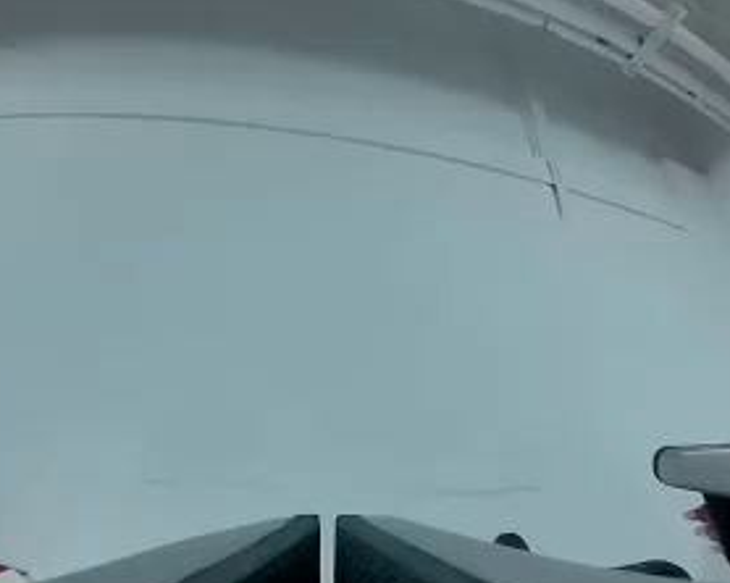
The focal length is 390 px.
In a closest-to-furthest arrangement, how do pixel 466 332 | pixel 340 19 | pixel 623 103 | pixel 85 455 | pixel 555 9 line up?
pixel 85 455 < pixel 466 332 < pixel 555 9 < pixel 340 19 < pixel 623 103

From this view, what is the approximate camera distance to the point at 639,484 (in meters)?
1.087

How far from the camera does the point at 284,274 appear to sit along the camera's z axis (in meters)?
1.032

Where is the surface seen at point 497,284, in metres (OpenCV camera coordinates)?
(0.410, -0.023, 1.212)

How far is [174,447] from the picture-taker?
0.786 metres

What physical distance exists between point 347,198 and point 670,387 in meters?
1.347

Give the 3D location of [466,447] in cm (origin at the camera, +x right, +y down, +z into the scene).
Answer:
(26.9, 40.1, 97.7)

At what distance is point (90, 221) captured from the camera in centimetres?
93.6

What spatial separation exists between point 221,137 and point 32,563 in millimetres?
1271

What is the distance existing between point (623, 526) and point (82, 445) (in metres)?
1.529

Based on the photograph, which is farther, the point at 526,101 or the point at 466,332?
the point at 526,101

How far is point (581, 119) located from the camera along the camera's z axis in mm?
1761

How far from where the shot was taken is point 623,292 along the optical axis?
4.522ft

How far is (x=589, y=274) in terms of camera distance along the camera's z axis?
4.450 ft

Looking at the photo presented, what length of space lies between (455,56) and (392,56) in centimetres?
33.3

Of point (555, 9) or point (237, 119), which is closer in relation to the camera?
point (237, 119)

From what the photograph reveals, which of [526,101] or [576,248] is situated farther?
[526,101]

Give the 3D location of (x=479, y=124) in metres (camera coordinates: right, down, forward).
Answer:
(0.459, -0.662, 1.518)

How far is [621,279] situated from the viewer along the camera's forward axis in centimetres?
140.3

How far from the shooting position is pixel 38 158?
0.959 metres

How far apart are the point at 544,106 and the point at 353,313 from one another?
1.416 meters

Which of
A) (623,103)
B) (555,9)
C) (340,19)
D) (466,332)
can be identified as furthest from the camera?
(623,103)

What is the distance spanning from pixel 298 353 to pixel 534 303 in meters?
0.761
